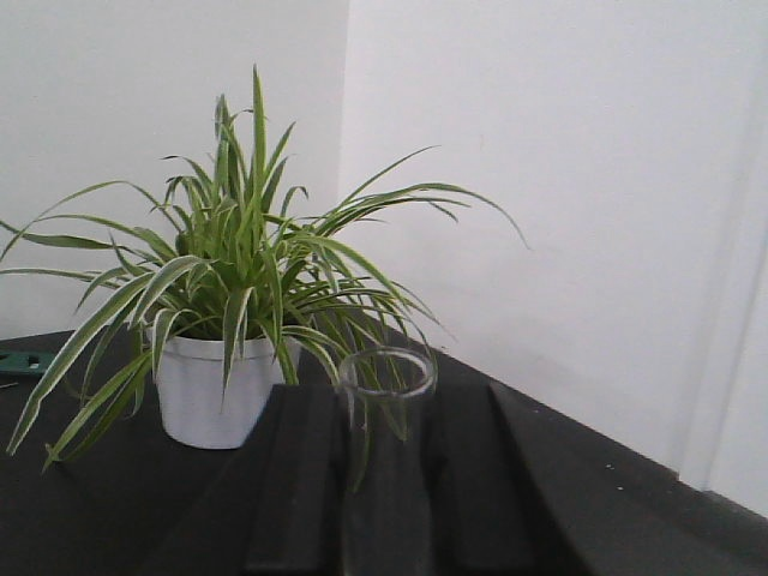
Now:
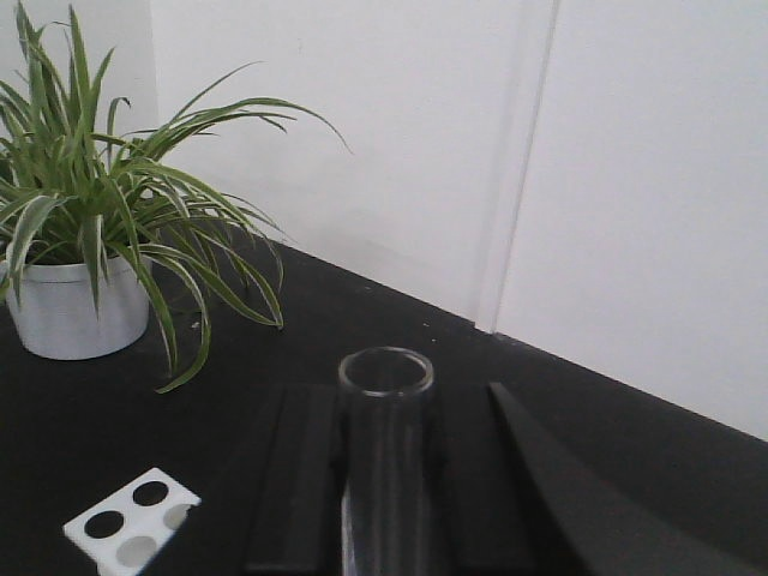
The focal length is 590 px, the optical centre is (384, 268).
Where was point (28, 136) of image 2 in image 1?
[206, 211]
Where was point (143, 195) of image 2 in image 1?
[302, 277]
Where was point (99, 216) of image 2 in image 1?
[250, 288]
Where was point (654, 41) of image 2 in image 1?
out of view
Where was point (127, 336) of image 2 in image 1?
hidden
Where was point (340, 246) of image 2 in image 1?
[506, 358]
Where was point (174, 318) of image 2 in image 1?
hidden
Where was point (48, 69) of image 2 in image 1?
[234, 150]
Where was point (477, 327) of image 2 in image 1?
[681, 479]
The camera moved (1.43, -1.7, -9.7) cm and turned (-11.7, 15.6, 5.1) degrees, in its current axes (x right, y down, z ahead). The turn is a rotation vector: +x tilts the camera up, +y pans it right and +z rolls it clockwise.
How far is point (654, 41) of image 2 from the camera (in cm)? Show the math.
Same point in image 1: out of view, so can't triangulate
Estimated depth ≈ 62.5 cm
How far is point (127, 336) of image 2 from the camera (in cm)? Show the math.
Same point in image 1: hidden, so can't triangulate
Estimated depth ≈ 70.6 cm
